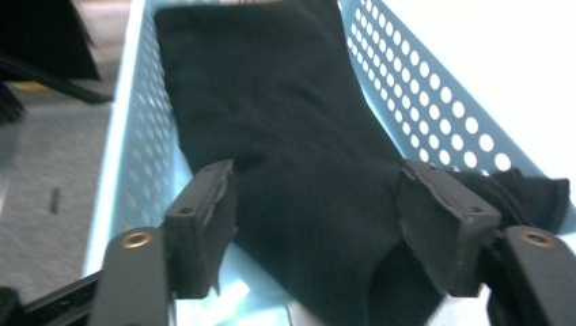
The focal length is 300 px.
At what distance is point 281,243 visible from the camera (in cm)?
17.9

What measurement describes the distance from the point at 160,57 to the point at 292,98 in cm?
12.1

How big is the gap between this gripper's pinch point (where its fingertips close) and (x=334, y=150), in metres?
0.123

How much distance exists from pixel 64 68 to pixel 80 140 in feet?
0.865

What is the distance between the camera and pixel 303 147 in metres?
0.223

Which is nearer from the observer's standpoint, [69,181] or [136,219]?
[136,219]

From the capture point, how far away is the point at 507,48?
405 mm

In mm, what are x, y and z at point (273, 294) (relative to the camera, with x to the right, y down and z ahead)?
(-9, 82, 184)

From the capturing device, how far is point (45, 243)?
0.839m

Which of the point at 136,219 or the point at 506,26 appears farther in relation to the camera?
the point at 506,26

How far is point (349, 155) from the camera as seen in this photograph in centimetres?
23.4

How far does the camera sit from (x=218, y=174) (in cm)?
9.2

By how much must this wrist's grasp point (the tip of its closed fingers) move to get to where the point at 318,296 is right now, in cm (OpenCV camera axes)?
(0.7, 6.6, 4.9)

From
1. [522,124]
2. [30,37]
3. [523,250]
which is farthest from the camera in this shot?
[30,37]

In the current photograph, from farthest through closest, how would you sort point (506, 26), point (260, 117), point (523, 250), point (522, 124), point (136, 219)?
point (506, 26)
point (522, 124)
point (260, 117)
point (136, 219)
point (523, 250)

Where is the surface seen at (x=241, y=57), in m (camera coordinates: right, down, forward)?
(-0.043, -0.095, 0.265)

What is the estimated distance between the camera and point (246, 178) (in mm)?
202

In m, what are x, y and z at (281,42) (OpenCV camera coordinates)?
(-0.006, -0.112, 0.275)

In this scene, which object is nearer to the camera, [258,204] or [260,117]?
[258,204]

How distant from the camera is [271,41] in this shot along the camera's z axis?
0.273 metres

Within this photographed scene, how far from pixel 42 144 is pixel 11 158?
95mm

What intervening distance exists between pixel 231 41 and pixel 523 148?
234 mm

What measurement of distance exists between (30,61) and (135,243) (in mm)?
1335

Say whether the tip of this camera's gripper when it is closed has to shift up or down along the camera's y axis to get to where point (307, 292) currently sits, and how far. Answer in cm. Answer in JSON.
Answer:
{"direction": "down", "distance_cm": 6.6}

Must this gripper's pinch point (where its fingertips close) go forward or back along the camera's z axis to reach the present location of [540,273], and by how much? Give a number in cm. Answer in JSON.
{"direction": "back", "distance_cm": 5.9}

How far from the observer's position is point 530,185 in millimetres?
142

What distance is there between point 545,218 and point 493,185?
0.080ft
